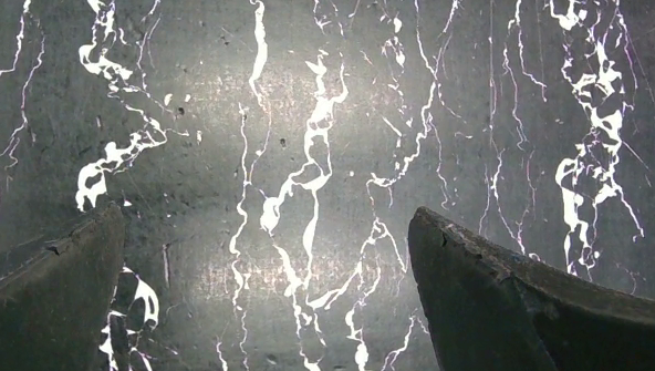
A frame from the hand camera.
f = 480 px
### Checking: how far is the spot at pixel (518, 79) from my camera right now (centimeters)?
Looks like 34.4 cm.

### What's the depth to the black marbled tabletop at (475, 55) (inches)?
Maybe 13.1 in.

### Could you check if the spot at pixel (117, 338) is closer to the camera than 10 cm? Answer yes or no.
No.

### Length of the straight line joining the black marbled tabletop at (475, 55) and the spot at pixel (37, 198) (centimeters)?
Roughly 29.0 cm in a straight line.

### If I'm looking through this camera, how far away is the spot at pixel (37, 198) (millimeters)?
Around 250 mm.

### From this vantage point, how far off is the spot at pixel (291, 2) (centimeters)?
Maybe 29.0 cm.

